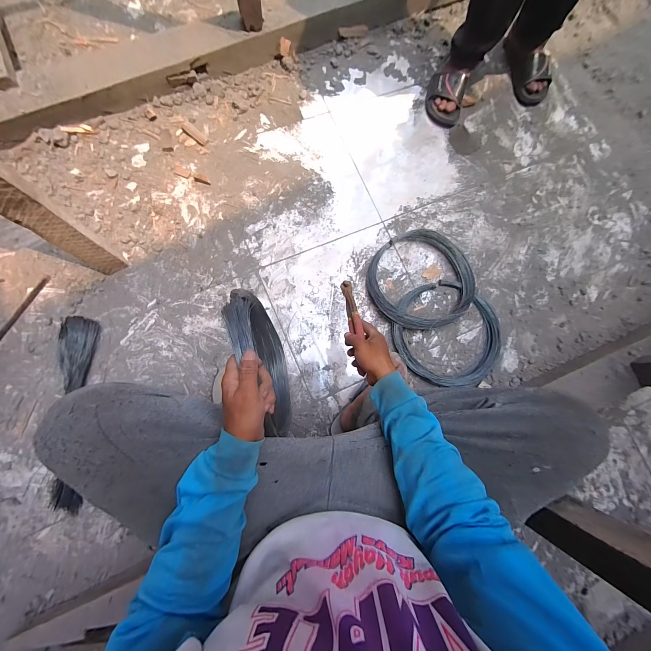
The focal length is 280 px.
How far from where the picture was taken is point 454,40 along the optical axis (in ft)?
2.55

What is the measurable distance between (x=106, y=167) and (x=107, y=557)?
0.98 m

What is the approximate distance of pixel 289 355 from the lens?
74.6 centimetres

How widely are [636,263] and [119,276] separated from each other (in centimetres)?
148.6

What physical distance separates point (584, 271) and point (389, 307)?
0.62m

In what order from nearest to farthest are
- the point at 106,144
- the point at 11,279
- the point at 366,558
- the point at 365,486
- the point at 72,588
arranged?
the point at 366,558
the point at 365,486
the point at 72,588
the point at 11,279
the point at 106,144

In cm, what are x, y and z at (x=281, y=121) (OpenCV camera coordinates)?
(-13.2, -61.5, 83.5)

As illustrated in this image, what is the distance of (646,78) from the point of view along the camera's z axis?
0.97 meters

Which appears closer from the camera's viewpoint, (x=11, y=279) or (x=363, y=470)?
(x=363, y=470)

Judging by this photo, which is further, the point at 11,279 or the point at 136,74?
the point at 136,74

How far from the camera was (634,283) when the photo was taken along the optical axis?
0.82 meters

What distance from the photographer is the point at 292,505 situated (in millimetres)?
407

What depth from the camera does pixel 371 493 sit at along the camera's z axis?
428 mm

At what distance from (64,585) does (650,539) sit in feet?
3.42

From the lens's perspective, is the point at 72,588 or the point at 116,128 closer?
the point at 72,588

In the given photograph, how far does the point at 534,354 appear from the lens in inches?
31.23

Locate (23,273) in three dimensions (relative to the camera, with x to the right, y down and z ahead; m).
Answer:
(-0.774, -0.132, 0.711)

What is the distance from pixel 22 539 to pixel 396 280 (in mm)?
1089

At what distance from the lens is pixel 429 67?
0.89 meters

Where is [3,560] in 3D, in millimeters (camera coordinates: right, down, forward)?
(-715, 522, 615)

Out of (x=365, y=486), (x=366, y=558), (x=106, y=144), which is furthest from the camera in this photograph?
(x=106, y=144)

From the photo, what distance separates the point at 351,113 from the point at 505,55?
55.0 centimetres

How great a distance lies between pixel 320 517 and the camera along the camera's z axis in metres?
0.38
